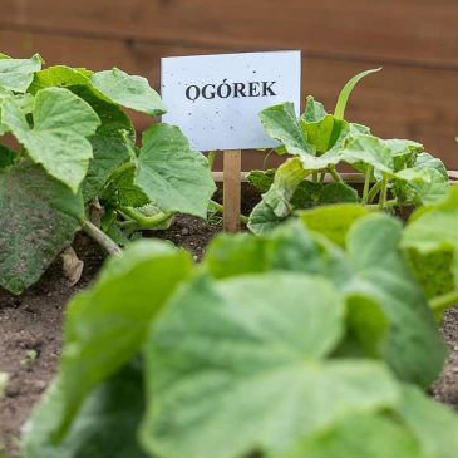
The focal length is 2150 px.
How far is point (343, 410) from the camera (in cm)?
120.1
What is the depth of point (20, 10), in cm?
298.0
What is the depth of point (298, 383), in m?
1.217
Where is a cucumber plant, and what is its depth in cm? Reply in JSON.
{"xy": [323, 431], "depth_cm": 118.3}
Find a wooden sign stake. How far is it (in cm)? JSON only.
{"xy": [232, 191], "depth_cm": 172.5}
